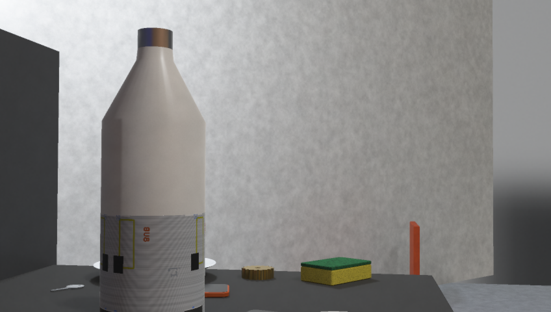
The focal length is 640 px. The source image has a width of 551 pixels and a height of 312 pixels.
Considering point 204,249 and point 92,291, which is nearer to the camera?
point 204,249

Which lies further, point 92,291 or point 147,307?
point 92,291

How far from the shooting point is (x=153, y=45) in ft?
1.764

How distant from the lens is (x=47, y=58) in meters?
1.264

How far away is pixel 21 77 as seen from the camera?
117.0cm

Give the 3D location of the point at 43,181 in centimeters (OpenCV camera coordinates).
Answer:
(-45.3, 4.9, 124.7)

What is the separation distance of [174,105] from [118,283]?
0.149m

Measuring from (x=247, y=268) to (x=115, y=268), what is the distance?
0.637 meters

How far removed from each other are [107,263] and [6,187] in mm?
693

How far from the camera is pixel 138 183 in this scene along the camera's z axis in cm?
50.6

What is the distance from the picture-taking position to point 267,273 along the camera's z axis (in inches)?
44.45

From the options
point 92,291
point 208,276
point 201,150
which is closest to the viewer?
point 201,150

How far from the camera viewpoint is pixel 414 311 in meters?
0.877

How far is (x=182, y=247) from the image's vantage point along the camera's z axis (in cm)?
51.6

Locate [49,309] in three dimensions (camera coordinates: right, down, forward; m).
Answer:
(-0.310, 0.210, 0.874)

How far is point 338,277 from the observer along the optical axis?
3.519 ft

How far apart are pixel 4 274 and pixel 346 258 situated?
60.6cm

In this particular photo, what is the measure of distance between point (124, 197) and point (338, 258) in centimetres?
71.9

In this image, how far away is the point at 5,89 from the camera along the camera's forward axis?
3.667 feet

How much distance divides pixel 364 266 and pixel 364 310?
249 millimetres

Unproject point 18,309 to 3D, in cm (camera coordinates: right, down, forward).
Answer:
(-35.3, 21.0, 87.7)

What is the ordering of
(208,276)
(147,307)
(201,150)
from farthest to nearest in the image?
(208,276), (201,150), (147,307)
